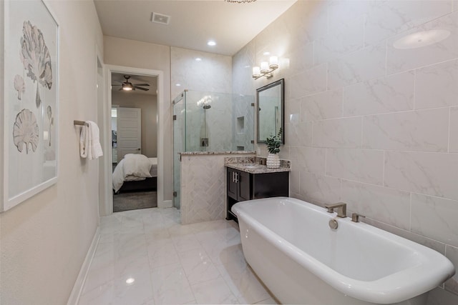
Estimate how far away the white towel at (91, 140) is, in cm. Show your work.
Endpoints: (91, 120), (91, 159)
Real span: about 33.6 cm
Span in pixels = 159 - 120 = 39 px
Focal length: about 220 px
Depth = focal length * real span / span in pixels = 220 * 33.6 / 39 = 189.5 cm
